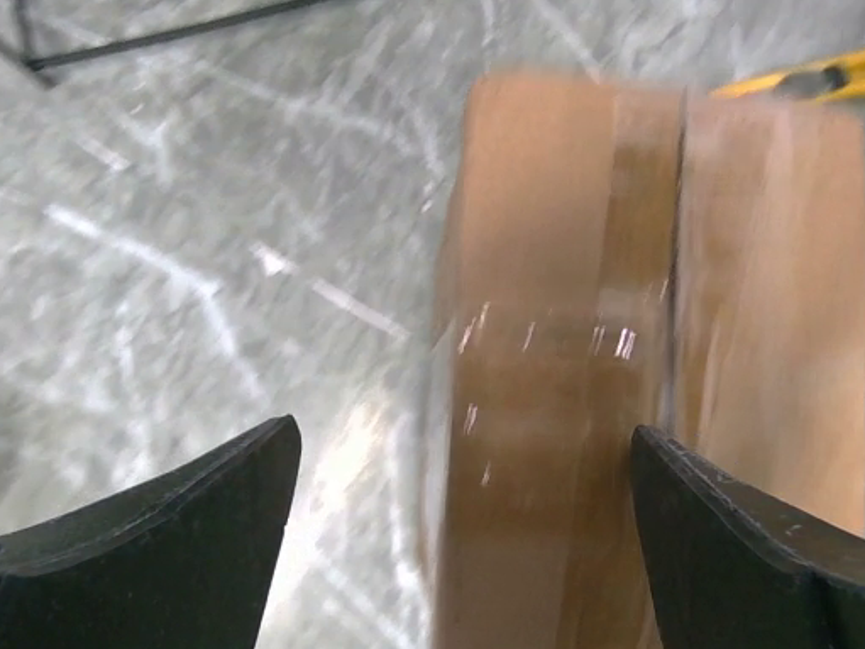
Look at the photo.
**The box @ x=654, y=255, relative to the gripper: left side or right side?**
Right.

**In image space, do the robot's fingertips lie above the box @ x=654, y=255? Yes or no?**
No.

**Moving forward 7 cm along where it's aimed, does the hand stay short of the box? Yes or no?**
No.

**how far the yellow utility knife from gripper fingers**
37.1 cm.

